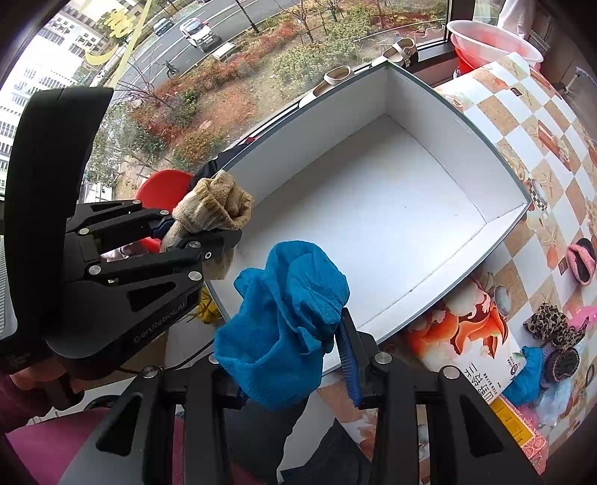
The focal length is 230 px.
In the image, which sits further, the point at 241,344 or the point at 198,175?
the point at 198,175

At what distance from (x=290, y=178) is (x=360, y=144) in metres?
0.105

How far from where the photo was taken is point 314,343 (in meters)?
0.083

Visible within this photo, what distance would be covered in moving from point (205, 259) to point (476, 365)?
0.825ft

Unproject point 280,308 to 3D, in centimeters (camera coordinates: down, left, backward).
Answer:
(2.1, 0.8, -8.7)

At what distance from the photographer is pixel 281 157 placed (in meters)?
0.241

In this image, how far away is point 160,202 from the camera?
0.494m

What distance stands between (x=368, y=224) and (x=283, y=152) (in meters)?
0.126

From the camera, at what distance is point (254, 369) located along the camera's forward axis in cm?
6.7

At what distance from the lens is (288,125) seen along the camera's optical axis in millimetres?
199

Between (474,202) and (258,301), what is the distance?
0.275m

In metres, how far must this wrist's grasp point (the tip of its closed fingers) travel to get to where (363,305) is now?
0.143

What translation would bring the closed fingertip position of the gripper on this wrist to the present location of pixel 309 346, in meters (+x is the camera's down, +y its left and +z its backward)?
(-0.002, -0.002, 0.047)

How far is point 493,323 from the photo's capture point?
15.5 cm

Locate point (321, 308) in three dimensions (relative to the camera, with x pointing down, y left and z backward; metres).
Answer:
(0.022, -0.008, -0.094)

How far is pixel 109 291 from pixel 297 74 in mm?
2077

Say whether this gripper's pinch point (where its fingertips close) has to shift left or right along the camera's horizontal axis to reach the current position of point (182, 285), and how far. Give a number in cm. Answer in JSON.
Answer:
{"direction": "left", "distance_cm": 5.8}

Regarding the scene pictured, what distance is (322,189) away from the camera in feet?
0.913

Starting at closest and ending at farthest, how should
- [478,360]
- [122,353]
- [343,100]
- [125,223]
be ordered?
[122,353]
[125,223]
[478,360]
[343,100]

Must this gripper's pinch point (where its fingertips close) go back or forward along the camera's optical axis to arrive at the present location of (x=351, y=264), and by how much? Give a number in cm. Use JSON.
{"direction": "forward", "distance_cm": 13.1}

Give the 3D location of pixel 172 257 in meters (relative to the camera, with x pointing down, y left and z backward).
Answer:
(0.001, 0.069, -0.110)

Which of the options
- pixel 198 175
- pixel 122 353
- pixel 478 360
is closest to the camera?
pixel 122 353

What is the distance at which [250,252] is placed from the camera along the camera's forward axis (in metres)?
0.299

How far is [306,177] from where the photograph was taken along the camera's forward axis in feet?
0.938

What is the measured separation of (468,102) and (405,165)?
18.2 centimetres

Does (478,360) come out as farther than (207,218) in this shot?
Yes

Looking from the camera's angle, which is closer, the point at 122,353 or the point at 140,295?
the point at 122,353
